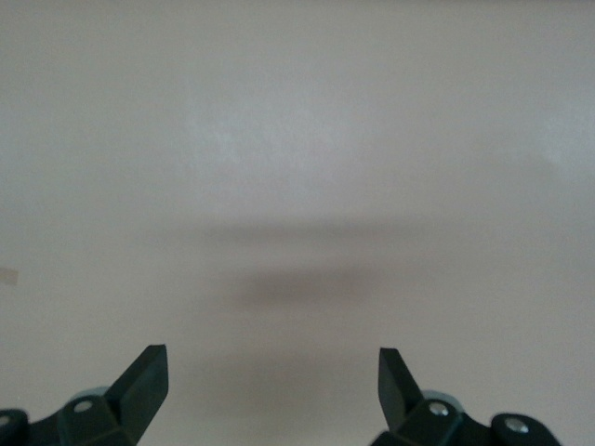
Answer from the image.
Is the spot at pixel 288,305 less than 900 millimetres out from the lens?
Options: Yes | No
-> Yes
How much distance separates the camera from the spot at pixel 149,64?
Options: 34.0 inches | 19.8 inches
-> 19.8 inches
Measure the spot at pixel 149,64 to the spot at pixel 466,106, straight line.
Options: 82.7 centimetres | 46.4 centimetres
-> 46.4 centimetres
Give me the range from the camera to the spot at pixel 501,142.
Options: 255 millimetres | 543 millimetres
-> 543 millimetres
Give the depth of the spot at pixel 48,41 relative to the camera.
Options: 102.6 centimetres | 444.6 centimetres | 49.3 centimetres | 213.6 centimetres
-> 49.3 centimetres
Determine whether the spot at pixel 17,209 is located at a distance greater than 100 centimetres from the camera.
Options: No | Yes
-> No
